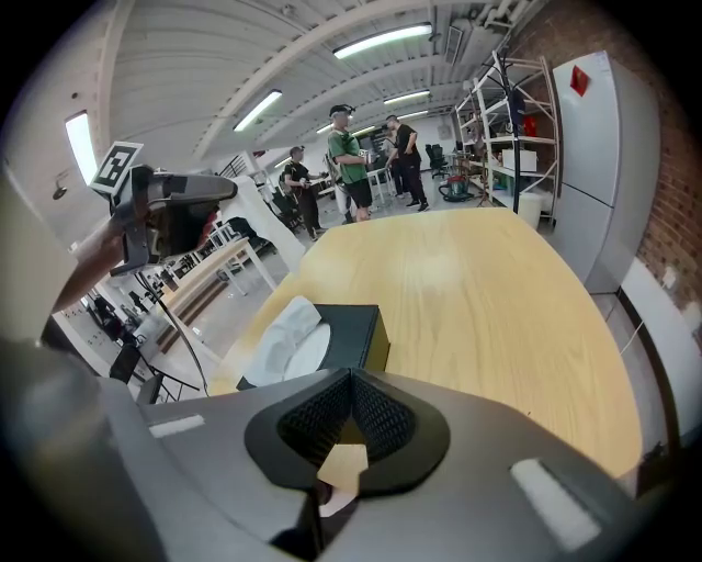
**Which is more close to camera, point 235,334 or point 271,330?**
Point 271,330

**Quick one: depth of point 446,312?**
0.195 meters

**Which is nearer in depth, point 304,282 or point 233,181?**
Point 233,181

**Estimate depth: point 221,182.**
0.149 meters

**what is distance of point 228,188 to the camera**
0.157 meters

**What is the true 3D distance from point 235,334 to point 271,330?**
2.009 meters

